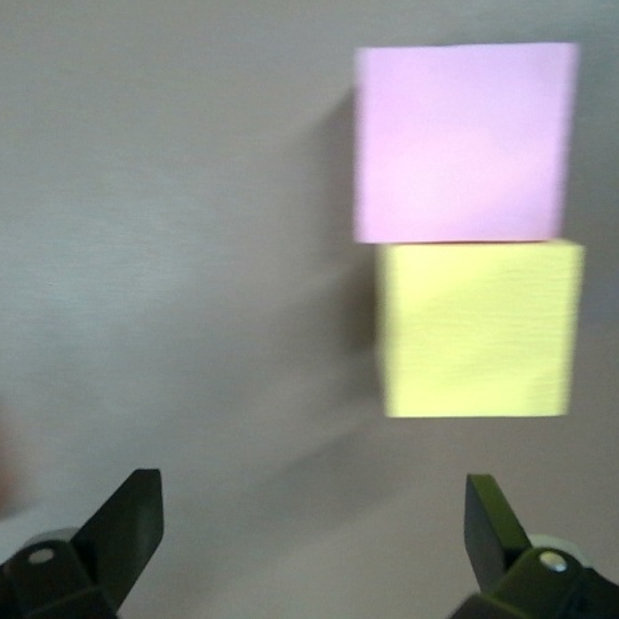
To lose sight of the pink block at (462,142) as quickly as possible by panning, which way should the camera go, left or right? Left.
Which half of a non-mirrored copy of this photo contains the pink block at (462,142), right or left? Right.
